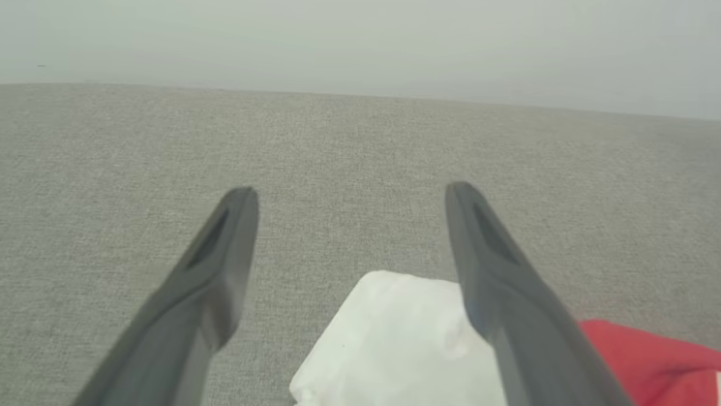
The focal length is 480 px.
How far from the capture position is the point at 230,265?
0.08 meters

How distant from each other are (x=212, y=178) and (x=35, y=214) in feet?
0.35

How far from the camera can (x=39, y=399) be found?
20.9 cm

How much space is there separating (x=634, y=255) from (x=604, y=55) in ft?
1.39

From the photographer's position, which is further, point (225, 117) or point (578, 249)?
point (225, 117)

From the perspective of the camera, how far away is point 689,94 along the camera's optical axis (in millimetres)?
652

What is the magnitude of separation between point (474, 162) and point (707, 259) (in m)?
0.17

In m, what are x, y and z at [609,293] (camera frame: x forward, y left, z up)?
(0.271, -0.142, -0.052)

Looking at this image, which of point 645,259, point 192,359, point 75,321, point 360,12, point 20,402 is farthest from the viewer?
point 360,12

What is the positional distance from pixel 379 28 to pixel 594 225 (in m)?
0.38

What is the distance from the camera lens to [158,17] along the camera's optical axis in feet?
1.88

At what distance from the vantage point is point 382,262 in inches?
10.88

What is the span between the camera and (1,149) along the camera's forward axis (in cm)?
34.5

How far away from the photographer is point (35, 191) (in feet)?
1.01

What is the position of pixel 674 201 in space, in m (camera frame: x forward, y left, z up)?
(0.343, -0.233, 0.001)

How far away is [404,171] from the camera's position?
347 mm

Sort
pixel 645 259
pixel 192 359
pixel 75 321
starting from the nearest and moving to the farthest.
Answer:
pixel 192 359
pixel 75 321
pixel 645 259

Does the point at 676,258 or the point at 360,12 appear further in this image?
the point at 360,12

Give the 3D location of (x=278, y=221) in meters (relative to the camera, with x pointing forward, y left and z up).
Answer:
(0.296, 0.051, -0.011)

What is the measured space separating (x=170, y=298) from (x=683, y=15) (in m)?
0.72

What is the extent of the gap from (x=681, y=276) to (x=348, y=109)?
0.29m

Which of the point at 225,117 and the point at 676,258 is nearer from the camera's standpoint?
the point at 676,258

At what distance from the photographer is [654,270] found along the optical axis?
0.939 ft
